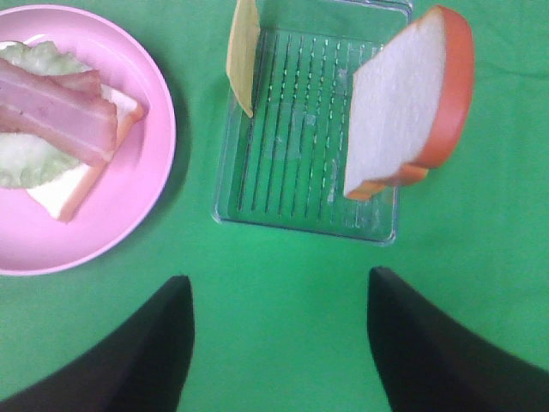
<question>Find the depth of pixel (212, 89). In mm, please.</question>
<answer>367 mm.</answer>
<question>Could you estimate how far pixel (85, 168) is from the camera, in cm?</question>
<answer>33.0 cm.</answer>
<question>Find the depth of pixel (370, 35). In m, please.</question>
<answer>0.385 m.</answer>
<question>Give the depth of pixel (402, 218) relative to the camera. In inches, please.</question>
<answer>14.0 in.</answer>
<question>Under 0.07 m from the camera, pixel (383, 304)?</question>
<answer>No.</answer>
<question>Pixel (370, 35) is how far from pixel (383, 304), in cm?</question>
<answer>33.0 cm.</answer>
